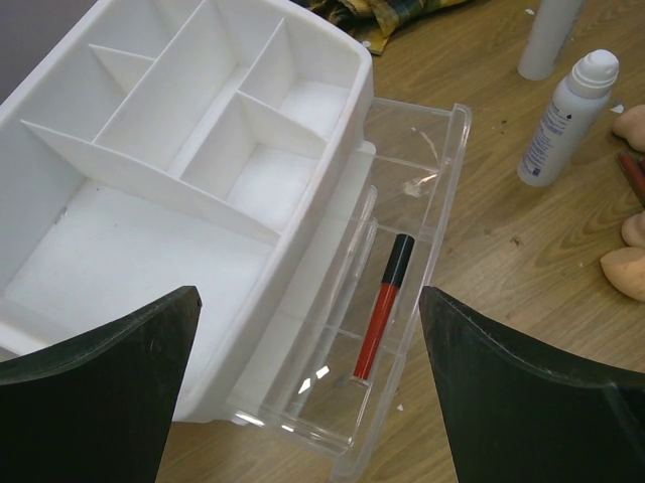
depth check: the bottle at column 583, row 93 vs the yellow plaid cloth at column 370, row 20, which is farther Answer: the yellow plaid cloth
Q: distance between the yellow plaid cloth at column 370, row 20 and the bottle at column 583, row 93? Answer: ~13.7 inches
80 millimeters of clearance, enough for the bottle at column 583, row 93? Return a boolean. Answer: true
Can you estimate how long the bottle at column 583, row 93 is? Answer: ~6.0 inches
